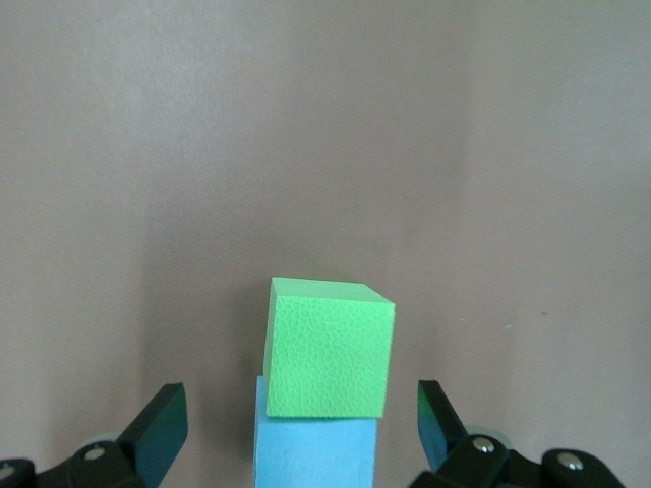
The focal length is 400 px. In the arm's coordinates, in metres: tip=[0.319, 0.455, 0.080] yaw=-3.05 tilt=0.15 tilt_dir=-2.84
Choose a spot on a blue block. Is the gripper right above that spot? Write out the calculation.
Blue block: pixel (301, 452)
Going straight down, the gripper lands at: (299, 376)
Error right in the picture ≈ 0.001 m
Error up in the picture ≈ -0.038 m
Picture right, in the arm's axes = (cos(yaw), sin(yaw)) = (cos(-3.05), sin(-3.05)) = (-0.996, -0.091)
Picture up, in the arm's axes = (-sin(yaw), cos(yaw)) = (0.091, -0.996)
Move = error right · picture right + error up · picture up = 0.001 · (-0.996, -0.091) + (-0.038) · (0.091, -0.996) = (-0.004, 0.038) m
Goal = tip + move = (0.319, 0.455) + (-0.004, 0.038) = (0.315, 0.493) m
Distance to move = √((-0.004)² + 0.038²) = 0.038 m
Lined up (within 0.02 m)? 0.038 ≥ 0.02, so no
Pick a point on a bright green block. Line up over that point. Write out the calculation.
Bright green block: pixel (329, 327)
Going straight down, the gripper lands at: (299, 376)
Error right in the picture ≈ 0.014 m
Error up in the picture ≈ 0.021 m
Picture right, in the arm's axes = (cos(yaw), sin(yaw)) = (cos(-3.05), sin(-3.05)) = (-0.996, -0.091)
Picture up, in the arm's axes = (-sin(yaw), cos(yaw)) = (0.091, -0.996)
Move = error right · picture right + error up · picture up = 0.014 · (-0.996, -0.091) + 0.021 · (0.091, -0.996) = (-0.012, -0.022) m
Goal = tip + move = (0.319, 0.455) + (-0.012, -0.022) = (0.307, 0.433) m
Distance to move = √((-0.012)² + (-0.022)²) = 0.025 m
Lined up already (within 0.02 m)? 0.025 ≥ 0.02, so no
